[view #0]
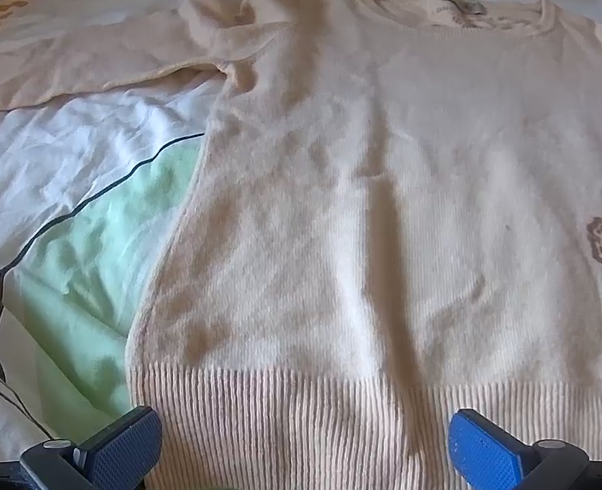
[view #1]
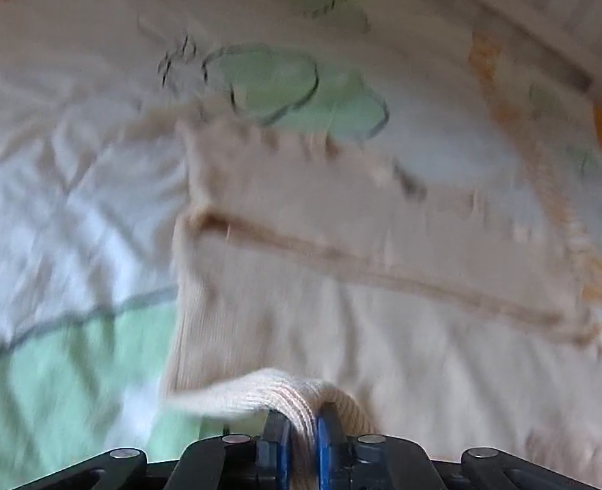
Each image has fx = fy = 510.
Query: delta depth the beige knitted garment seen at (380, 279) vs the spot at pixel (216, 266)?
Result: 6.0 cm.
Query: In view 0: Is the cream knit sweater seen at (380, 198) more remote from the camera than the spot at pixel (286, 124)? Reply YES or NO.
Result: NO.
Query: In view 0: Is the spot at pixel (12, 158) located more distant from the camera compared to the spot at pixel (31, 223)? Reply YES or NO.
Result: YES.
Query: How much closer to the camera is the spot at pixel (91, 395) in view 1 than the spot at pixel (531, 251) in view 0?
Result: 3.2 cm.
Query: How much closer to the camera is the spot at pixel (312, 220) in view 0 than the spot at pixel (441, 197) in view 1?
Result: 24.1 cm.
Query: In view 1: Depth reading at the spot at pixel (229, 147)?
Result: 40.8 cm.
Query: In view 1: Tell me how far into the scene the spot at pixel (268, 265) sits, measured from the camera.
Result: 32.0 cm.
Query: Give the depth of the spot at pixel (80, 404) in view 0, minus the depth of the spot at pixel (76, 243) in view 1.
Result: -6.9 cm.
